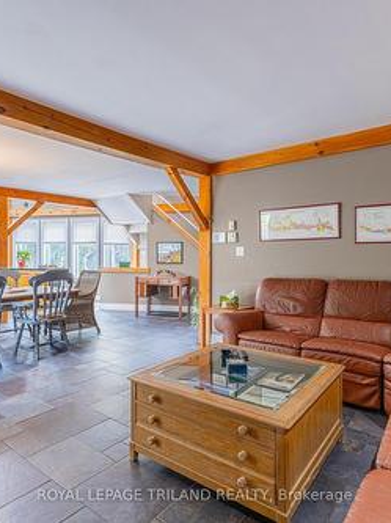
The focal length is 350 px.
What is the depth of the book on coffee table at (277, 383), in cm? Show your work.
Edges: (257, 380), (300, 383)
Physical size ≈ 24.8 cm
Apparent size = √((300 − 257)² + (383 − 380)²) = 43 px
Distance = focal length × physical size / apparent size = 350 × 24.8 / 43 = 201.9 cm
